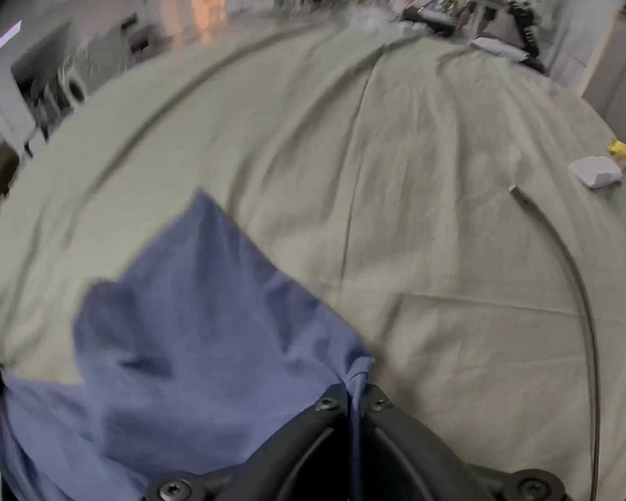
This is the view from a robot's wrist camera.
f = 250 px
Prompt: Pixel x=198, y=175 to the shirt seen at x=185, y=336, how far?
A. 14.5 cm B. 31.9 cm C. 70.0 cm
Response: A

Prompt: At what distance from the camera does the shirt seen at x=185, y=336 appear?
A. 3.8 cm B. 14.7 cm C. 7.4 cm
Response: B

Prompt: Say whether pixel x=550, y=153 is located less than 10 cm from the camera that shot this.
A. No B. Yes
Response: A

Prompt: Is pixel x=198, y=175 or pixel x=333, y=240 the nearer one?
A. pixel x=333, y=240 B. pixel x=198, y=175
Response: A

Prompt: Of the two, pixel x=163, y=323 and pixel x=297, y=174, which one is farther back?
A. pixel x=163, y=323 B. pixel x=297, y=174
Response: B

